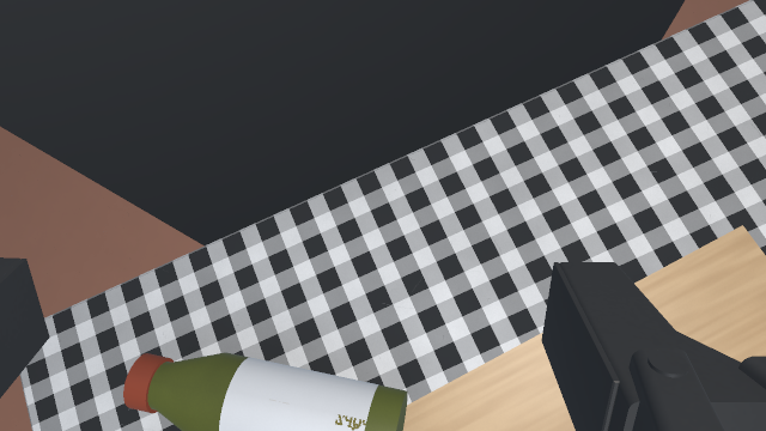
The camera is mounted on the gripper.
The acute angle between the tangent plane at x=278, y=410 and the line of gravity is 83 degrees.
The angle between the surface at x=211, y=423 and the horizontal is 25 degrees.
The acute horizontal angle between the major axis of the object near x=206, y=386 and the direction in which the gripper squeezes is 11 degrees.
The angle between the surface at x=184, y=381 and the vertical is 62 degrees.
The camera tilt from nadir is 18 degrees.
